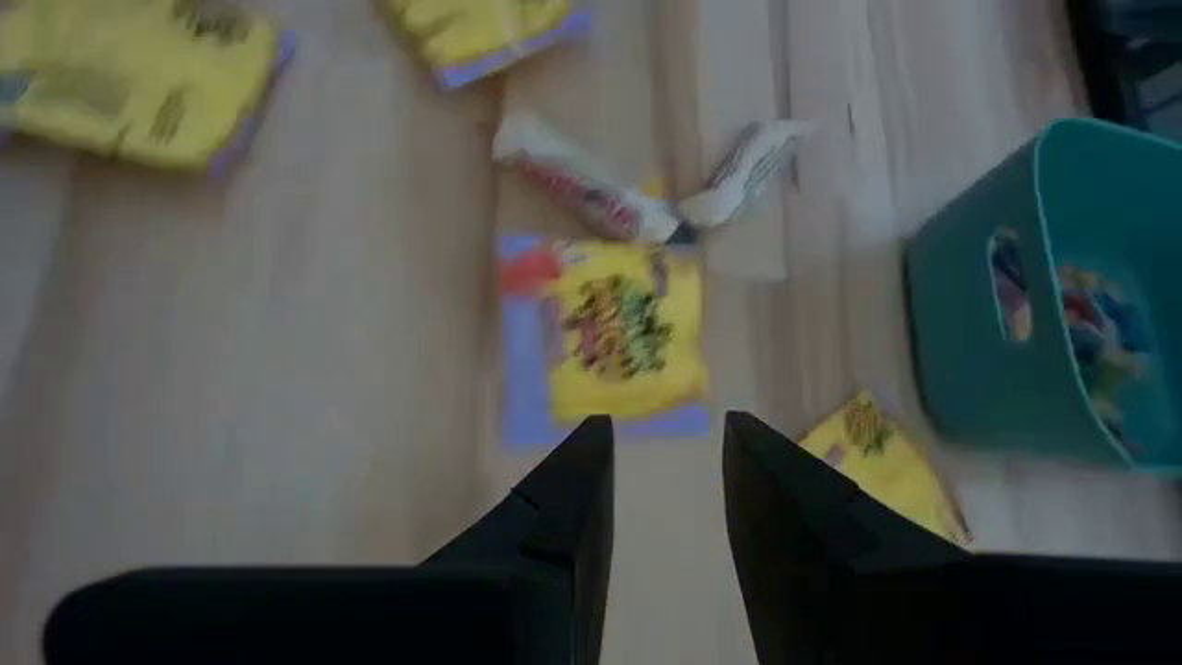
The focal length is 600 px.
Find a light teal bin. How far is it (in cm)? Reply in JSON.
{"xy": [1085, 191], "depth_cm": 29.3}
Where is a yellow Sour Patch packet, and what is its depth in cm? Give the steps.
Pixel: (625, 289)
Endpoints: (621, 245), (629, 418)
Size in the image = √((629 - 621)² + (418 - 245)²) = 173 px
Physical size ≈ 6.7 cm
Distance = focal length × physical size / size in the image = 600 × 6.7 / 173 = 23.2 cm
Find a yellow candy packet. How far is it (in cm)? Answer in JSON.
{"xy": [473, 36], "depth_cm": 24.2}
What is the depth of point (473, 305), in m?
0.226
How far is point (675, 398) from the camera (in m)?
0.232
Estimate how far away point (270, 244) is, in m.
0.208
